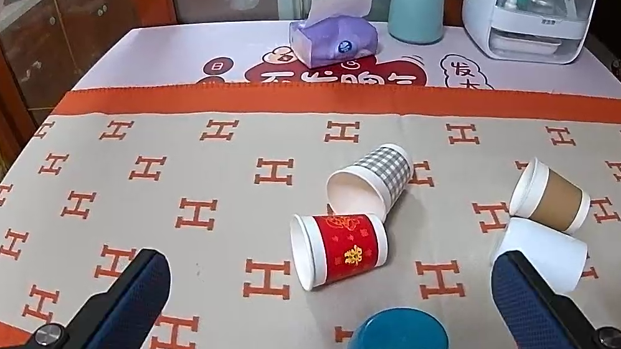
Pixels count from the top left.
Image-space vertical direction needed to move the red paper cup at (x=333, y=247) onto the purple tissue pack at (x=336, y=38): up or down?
up
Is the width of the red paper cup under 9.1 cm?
yes
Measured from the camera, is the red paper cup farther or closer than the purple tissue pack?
closer
